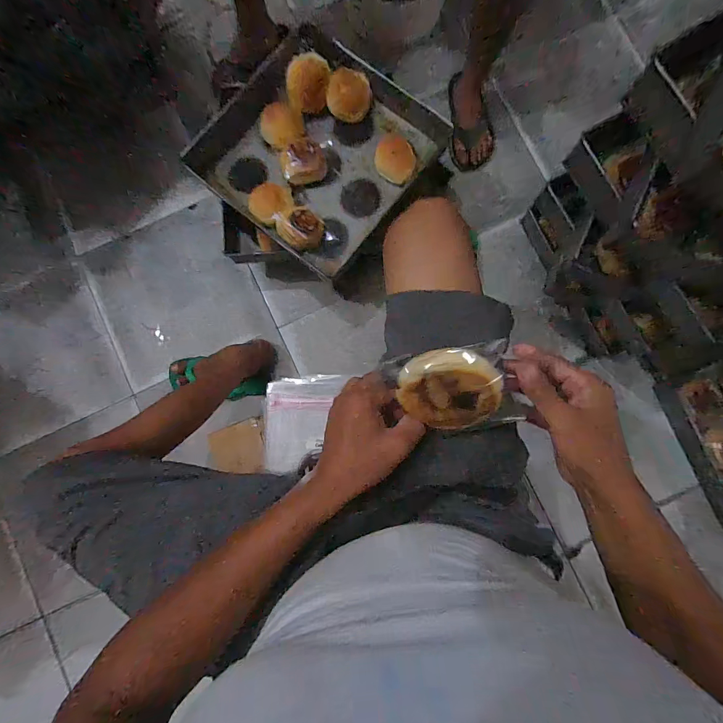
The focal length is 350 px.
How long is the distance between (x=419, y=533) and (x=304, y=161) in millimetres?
765

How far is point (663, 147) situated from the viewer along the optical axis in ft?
1.687

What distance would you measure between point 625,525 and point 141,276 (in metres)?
1.082

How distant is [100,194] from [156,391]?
0.518 metres

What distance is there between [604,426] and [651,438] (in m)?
0.834

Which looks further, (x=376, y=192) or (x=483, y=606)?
(x=376, y=192)

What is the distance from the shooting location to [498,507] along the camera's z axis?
0.360 metres

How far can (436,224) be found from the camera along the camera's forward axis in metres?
0.424

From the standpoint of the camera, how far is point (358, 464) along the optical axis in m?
0.332

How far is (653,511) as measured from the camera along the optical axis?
0.308 metres

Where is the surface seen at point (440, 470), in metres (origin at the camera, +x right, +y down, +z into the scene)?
(0.084, 0.115, 0.374)

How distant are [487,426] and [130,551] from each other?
0.467 m

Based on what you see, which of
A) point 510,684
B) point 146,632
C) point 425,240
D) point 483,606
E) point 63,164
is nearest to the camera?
point 510,684

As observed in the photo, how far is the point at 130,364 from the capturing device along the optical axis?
36.24 inches

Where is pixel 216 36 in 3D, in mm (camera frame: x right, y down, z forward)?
(-409, -915, 995)

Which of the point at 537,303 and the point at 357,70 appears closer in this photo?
the point at 357,70

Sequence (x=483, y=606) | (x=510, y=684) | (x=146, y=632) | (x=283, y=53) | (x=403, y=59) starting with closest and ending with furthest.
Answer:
(x=510, y=684) → (x=483, y=606) → (x=146, y=632) → (x=283, y=53) → (x=403, y=59)

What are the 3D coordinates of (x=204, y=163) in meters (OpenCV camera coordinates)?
(-0.344, -0.435, 0.776)

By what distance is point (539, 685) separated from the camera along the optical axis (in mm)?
161

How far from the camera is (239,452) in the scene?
50.6 cm

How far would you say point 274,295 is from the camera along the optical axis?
3.050 feet

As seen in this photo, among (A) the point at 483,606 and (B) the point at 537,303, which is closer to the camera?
(A) the point at 483,606

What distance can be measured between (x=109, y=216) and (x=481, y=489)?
3.535 ft
